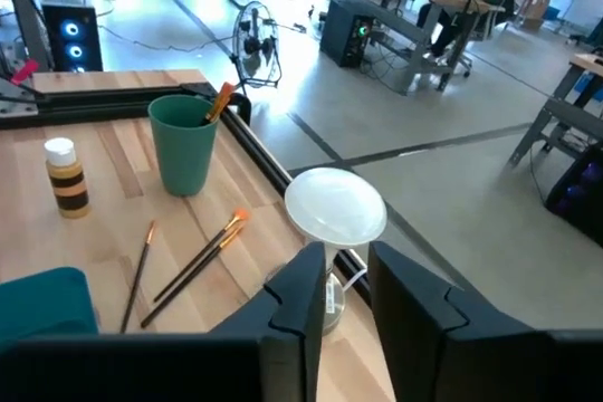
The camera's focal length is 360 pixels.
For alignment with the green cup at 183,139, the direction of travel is left.
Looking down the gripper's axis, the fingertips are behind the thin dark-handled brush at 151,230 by 319 mm.
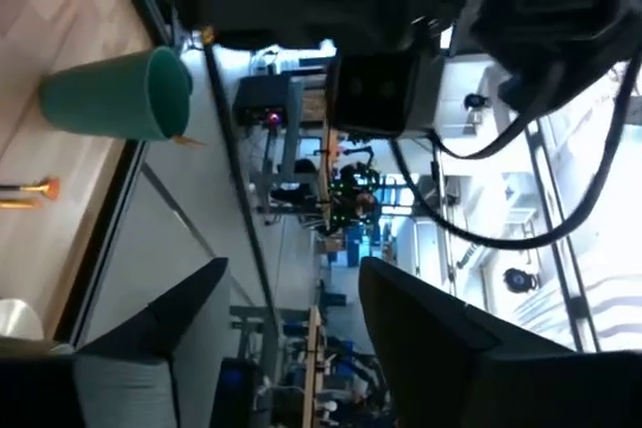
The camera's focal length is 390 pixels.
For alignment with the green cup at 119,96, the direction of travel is left.
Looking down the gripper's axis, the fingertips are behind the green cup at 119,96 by 248 mm.
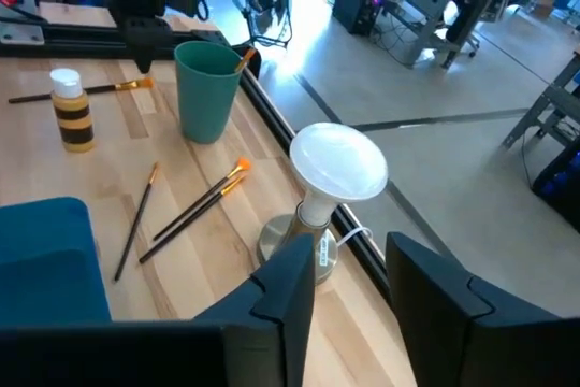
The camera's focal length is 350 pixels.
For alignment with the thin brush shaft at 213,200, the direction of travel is left.
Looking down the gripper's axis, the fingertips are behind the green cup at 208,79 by 352 mm.
